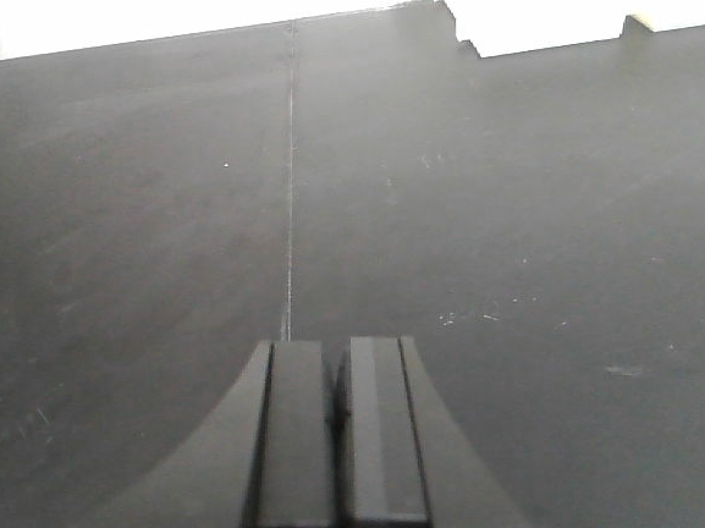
**How far do you reckon the surface at (405, 433) is from the surface at (518, 479) (metres)?**
0.170 metres

**How far do you reckon the surface at (148, 201) is from the surface at (11, 174) (metres)?**
0.146 metres

**How far do you reckon the surface at (362, 370) is from the surface at (76, 302) (metres)?**
0.293 metres

